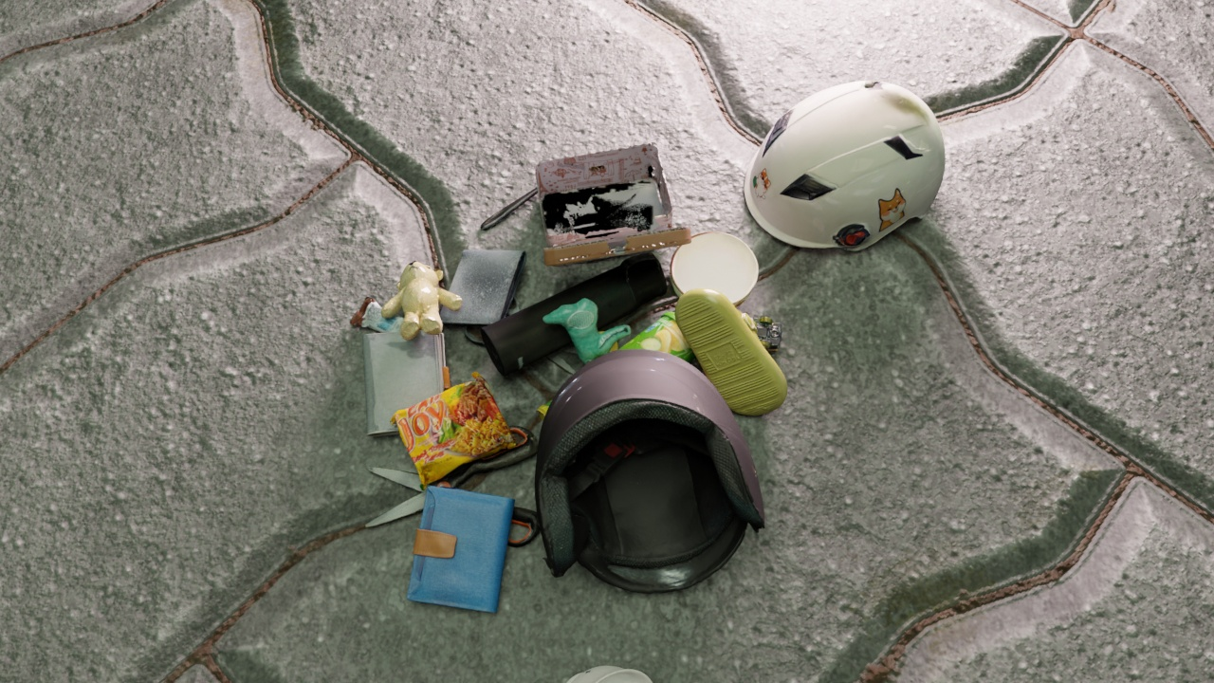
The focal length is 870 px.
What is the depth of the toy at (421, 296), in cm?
111.4
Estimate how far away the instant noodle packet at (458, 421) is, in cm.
104.9
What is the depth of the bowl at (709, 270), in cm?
114.3
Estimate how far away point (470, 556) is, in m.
0.982
